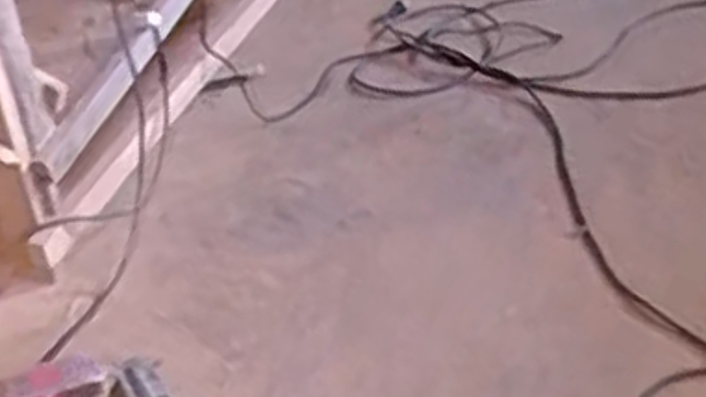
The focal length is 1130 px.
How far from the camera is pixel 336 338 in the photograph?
1763mm

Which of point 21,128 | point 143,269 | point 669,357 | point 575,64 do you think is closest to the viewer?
point 669,357

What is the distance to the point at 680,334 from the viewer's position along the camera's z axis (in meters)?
1.711

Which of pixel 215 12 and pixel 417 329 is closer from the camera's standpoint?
pixel 417 329

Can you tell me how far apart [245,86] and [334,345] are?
38.20 inches

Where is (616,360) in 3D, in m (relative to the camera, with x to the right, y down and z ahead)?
(0.388, 0.239, 1.650)

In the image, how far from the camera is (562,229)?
200.8 cm

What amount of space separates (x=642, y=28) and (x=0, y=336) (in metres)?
1.414

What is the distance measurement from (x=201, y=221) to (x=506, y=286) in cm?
60.5

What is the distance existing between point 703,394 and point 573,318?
258mm

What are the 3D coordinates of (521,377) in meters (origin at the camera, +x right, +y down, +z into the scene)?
(0.246, 0.261, 1.640)

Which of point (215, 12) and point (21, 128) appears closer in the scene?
point (21, 128)

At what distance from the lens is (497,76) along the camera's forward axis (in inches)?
100.39

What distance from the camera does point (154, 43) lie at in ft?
7.204

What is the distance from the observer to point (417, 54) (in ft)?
9.042

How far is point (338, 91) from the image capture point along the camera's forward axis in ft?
8.672

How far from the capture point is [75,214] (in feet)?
6.154

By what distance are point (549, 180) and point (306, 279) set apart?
1.858 ft

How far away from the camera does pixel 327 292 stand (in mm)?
1880

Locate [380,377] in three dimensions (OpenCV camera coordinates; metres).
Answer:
(0.041, 0.259, 1.642)

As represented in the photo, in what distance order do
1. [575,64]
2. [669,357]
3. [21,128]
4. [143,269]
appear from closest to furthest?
[669,357], [21,128], [143,269], [575,64]

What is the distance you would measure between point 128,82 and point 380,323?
0.591m
